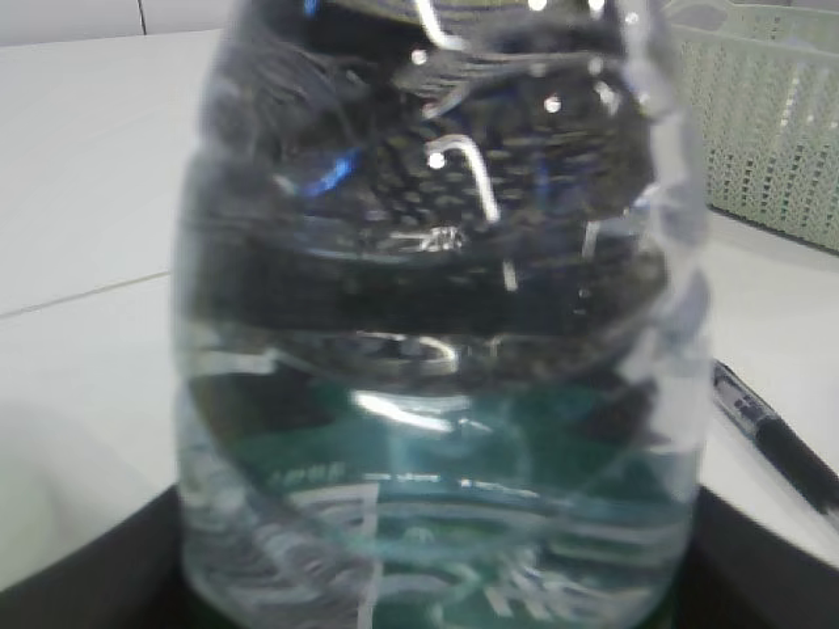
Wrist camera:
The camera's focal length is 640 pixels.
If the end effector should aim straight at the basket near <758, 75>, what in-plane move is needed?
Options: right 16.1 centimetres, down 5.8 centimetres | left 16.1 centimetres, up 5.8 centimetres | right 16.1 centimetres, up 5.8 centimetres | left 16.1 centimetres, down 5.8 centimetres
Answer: right 16.1 centimetres, up 5.8 centimetres
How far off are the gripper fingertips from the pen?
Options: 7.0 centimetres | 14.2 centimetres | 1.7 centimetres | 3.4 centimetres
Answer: 14.2 centimetres
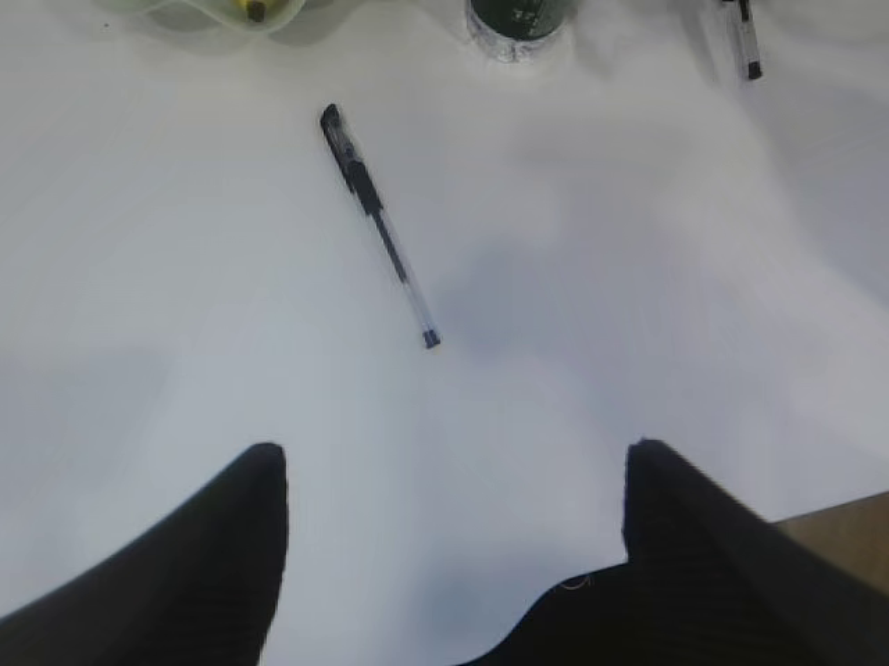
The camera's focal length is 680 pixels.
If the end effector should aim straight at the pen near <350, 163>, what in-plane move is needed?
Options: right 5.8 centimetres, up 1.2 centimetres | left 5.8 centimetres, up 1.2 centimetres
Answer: left 5.8 centimetres, up 1.2 centimetres
